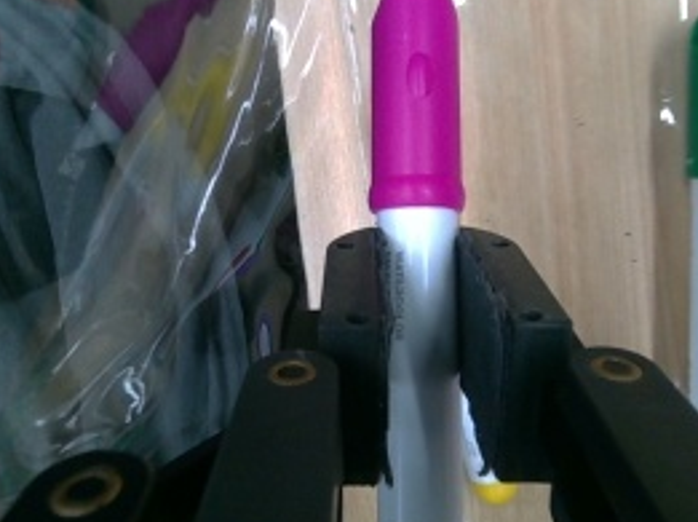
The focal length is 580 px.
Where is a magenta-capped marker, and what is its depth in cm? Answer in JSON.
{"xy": [418, 180], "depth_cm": 11.0}
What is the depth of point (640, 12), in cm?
17.3
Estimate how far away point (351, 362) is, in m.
0.08
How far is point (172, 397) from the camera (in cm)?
24.1
